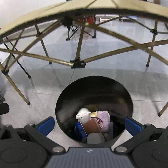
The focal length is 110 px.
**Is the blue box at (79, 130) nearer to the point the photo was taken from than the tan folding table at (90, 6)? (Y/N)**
N

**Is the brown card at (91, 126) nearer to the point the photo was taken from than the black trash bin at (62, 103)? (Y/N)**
N

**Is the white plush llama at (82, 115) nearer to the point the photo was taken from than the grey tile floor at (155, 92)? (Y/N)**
Y

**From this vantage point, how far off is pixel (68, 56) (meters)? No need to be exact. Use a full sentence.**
The depth of pixel (68, 56) is 0.97 meters.

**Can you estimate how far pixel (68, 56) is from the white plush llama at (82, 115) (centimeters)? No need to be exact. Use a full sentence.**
The white plush llama at (82, 115) and pixel (68, 56) sit about 67 centimeters from each other.

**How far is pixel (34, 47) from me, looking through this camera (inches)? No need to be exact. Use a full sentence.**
Looking through the camera, pixel (34, 47) is about 51 inches away.

